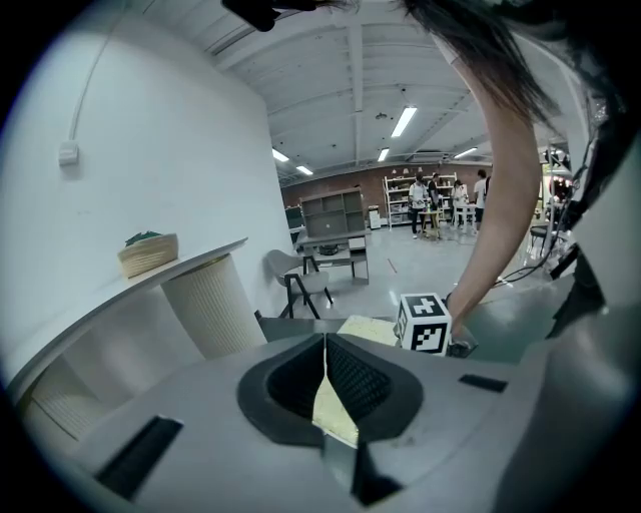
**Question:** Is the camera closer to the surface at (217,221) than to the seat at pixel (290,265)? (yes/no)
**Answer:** yes

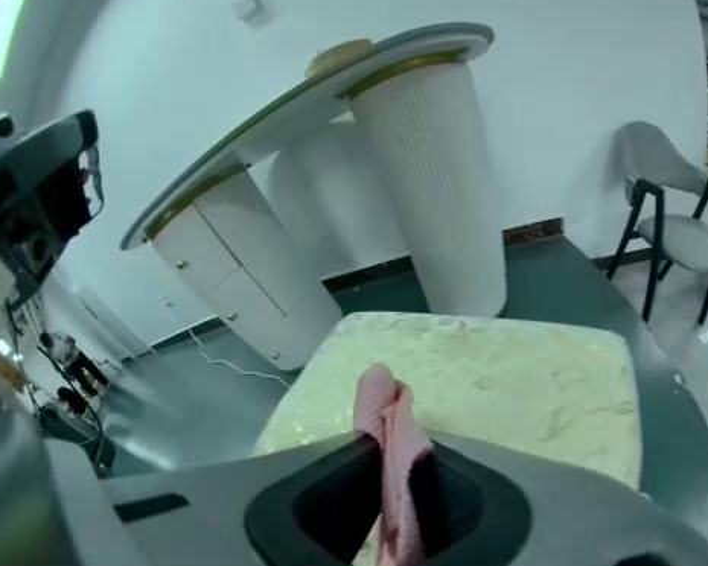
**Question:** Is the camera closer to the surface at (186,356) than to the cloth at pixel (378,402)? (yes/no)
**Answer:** no

